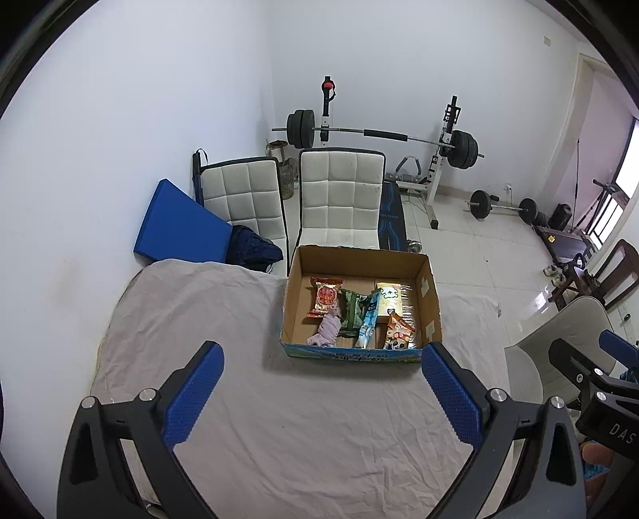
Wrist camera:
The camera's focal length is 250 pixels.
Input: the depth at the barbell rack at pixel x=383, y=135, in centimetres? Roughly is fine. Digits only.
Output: 156
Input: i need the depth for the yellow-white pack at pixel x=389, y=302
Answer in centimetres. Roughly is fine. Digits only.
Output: 57
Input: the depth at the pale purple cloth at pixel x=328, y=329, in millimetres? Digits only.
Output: 522
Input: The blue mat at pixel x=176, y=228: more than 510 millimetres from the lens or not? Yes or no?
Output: Yes.
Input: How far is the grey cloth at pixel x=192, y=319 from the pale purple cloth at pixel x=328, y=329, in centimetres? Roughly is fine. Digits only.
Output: 36
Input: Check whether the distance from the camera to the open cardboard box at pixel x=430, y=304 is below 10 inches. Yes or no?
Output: No.
